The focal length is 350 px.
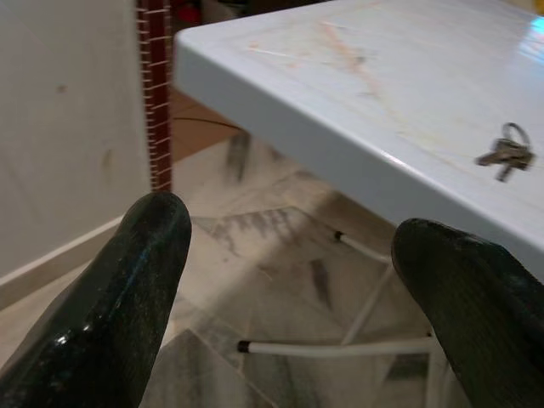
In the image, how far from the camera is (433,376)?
0.57 meters

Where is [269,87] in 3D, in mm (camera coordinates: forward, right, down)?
(241, -3, -83)

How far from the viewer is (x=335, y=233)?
1.07m

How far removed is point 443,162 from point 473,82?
18.0cm

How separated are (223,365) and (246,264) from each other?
0.26m

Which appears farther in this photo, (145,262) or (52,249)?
(52,249)

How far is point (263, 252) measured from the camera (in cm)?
98.1

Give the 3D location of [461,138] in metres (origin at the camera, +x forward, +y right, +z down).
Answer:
(0.250, 0.137, -0.050)

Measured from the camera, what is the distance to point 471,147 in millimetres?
242

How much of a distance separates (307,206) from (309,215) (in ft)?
0.12

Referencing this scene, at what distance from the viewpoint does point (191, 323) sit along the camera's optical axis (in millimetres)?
837

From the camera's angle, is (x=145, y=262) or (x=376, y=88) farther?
(x=376, y=88)

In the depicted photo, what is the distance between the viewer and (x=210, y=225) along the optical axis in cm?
101.8

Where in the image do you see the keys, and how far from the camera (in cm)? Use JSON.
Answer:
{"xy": [506, 153], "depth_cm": 24.0}

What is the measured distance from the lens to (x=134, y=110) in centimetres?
75.4

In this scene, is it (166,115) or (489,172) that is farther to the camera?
(166,115)

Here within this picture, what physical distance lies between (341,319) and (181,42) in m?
0.79

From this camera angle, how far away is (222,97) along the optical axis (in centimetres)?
26.4
